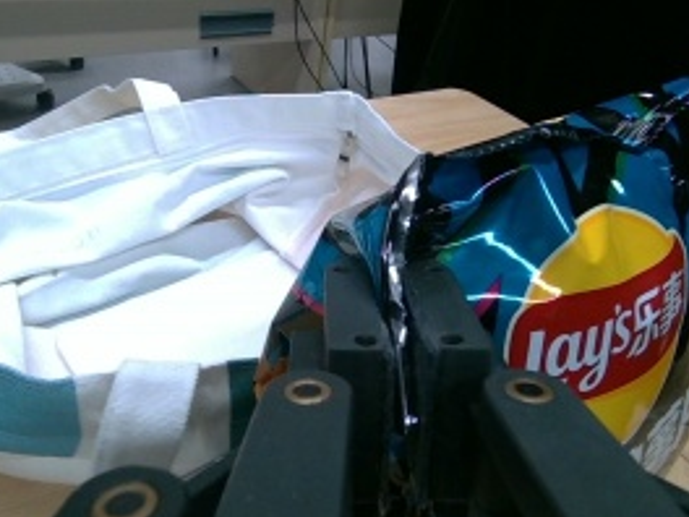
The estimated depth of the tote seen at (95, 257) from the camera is 0.329 meters.
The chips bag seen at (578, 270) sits 0.113 meters from the camera.
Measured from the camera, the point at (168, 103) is 0.356 meters away.
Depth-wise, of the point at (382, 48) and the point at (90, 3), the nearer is the point at (90, 3).
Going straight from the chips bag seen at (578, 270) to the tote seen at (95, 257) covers 0.290 meters.
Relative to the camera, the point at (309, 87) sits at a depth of 1.745 meters.
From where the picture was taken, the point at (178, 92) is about 1.977 meters away.
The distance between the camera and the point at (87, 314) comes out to 0.320 meters.
